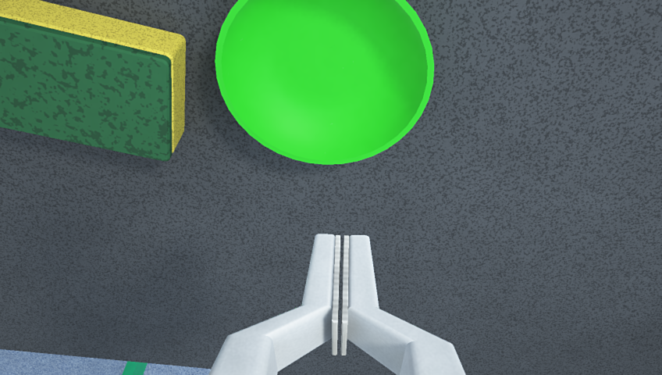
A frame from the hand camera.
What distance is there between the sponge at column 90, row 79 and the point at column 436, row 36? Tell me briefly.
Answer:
It's about 17.5 cm.
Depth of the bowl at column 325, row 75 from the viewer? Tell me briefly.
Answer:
About 24.3 cm.
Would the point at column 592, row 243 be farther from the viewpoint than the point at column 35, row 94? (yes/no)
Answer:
yes
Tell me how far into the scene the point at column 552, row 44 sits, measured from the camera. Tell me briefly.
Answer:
Roughly 22.9 cm from the viewpoint.
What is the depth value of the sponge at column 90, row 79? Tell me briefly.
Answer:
About 22.2 cm from the camera.
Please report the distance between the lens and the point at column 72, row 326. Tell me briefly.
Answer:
Maybe 45.0 cm.
